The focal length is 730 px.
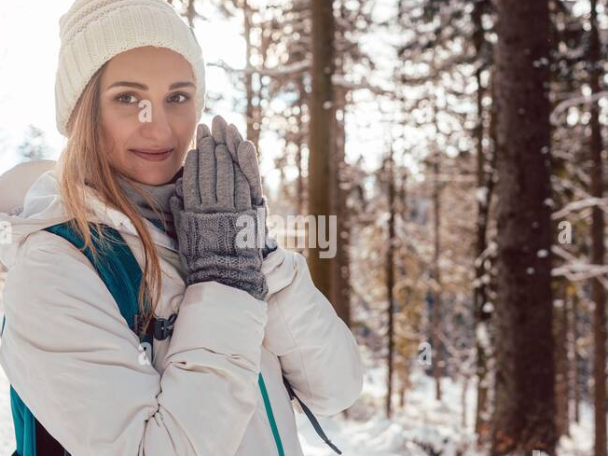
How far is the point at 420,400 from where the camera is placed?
35307 mm

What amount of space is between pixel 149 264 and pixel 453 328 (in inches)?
1287

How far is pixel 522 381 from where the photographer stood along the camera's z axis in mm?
7863

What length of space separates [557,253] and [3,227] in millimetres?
9086

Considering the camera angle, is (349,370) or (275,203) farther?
(275,203)

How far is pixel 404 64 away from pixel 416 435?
864 centimetres

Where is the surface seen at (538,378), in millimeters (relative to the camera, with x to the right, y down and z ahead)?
(2546, 1638, 7858)

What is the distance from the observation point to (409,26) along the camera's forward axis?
1539 centimetres

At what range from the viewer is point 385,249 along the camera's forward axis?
79.3 feet

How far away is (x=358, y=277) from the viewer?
4133 centimetres

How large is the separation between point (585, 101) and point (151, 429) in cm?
861

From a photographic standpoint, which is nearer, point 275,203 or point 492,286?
point 492,286

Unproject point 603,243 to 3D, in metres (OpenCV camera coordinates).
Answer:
(6.26, 0.35, 15.34)

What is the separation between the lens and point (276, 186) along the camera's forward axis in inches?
984

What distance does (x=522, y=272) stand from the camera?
7917 millimetres

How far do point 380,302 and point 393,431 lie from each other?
81.6 feet

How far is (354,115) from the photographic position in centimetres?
1860

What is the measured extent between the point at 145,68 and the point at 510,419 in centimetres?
695

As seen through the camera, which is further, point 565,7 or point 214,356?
point 565,7

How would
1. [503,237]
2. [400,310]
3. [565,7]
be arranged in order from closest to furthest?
[503,237] < [565,7] < [400,310]

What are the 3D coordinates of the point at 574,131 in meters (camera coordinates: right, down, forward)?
(5.77, -2.04, 15.80)

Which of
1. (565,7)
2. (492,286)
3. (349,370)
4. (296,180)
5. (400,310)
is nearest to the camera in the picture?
(349,370)

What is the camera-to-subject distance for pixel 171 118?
6.66ft
